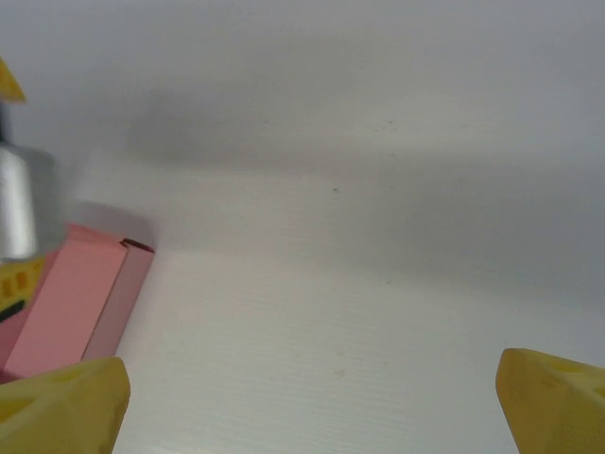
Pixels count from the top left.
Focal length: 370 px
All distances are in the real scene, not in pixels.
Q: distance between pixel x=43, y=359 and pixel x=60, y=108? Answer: 25.5 cm
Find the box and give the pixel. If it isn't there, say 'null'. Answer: x=80, y=298
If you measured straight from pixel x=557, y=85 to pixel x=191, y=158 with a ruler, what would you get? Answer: 30.0 cm
